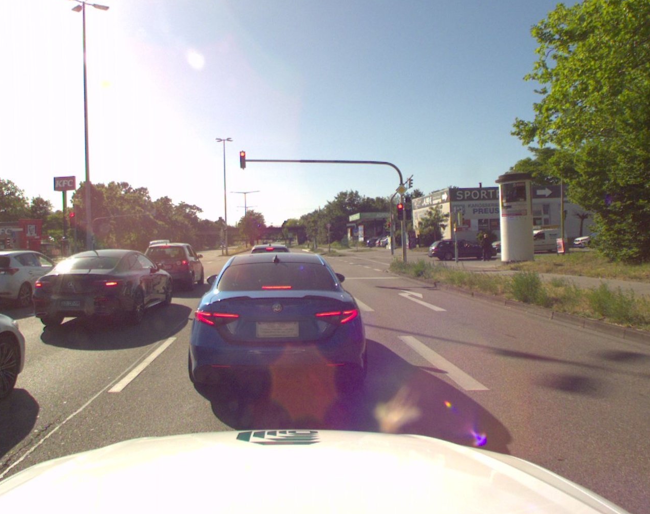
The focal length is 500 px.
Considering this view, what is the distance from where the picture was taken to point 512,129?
26.5 metres

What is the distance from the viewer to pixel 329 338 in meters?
4.69

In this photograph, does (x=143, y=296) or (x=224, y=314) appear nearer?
(x=224, y=314)

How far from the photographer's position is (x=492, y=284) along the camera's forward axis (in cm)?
1347

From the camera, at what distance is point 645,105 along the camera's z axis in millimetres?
14764

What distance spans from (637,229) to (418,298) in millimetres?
7019

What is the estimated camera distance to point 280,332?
4737 millimetres

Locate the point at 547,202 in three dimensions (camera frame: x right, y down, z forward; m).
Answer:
(23.94, -6.01, 57.82)

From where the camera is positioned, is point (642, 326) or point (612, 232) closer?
point (642, 326)

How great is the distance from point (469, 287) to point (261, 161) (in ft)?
43.2

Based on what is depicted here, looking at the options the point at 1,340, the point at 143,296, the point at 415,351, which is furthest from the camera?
the point at 143,296

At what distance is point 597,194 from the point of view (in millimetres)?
16944

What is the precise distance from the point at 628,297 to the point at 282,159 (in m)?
17.1

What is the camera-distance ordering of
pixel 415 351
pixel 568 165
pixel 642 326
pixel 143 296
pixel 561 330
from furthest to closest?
pixel 568 165 > pixel 143 296 > pixel 561 330 > pixel 642 326 > pixel 415 351

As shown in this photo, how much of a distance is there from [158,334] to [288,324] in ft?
14.1

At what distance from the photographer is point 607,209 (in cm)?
1657

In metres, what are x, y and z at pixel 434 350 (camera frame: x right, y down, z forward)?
(1.46, 1.28, 7.19)

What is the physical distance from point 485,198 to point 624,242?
40397 millimetres

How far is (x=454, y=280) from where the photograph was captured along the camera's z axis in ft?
54.5

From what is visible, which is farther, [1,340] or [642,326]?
[642,326]

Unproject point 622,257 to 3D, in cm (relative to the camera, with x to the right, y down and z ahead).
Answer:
(905, -2, 1662)

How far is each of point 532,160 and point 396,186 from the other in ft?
218

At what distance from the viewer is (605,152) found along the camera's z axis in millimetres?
16925
